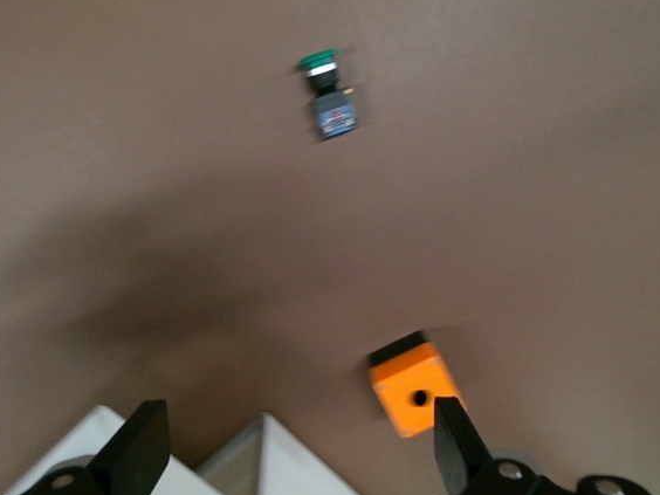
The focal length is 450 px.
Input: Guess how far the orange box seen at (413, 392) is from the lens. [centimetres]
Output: ~49.3 centimetres
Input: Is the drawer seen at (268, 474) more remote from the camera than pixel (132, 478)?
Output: yes
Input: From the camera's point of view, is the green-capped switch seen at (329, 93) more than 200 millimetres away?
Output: yes
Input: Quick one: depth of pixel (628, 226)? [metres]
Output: ~0.511 metres
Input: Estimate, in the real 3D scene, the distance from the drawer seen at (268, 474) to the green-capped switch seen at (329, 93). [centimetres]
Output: ~38.2 centimetres
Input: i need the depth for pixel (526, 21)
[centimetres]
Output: ~44.5 centimetres
